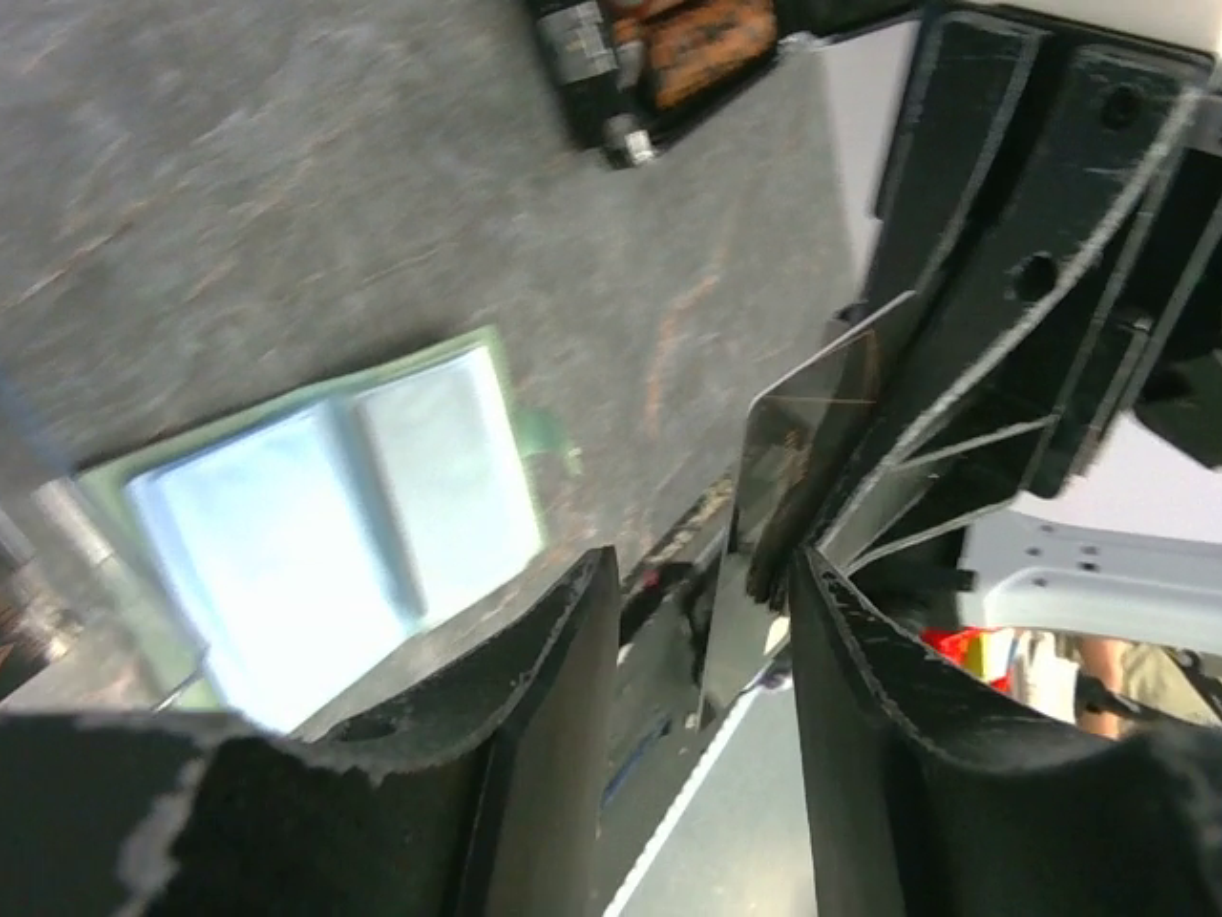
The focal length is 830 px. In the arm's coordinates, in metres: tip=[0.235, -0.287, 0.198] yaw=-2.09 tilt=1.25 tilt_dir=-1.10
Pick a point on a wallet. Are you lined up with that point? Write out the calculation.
Wallet: at (340, 516)
Where the gripper would land if lowered vertically: (173, 534)
Offset right in the image: about 0.052 m
Offset up in the image: about 0.004 m
Image right, in the arm's axes = (cos(yaw), sin(yaw)) = (cos(-2.09), sin(-2.09)) = (-0.496, -0.868)
Image up, in the arm's axes = (-sin(yaw), cos(yaw)) = (0.868, -0.496)
Move = offset right * image right + offset up * image up = 0.052 * (-0.496, -0.868) + 0.004 * (0.868, -0.496) = (-0.022, -0.047) m
New position = tip + move = (0.235, -0.287) + (-0.022, -0.047) = (0.213, -0.334) m
Length of the move = sqrt((-0.022)^2 + (-0.047)^2) = 0.052 m
Lined up (within 0.02 m)? 0.052 >= 0.02, so no
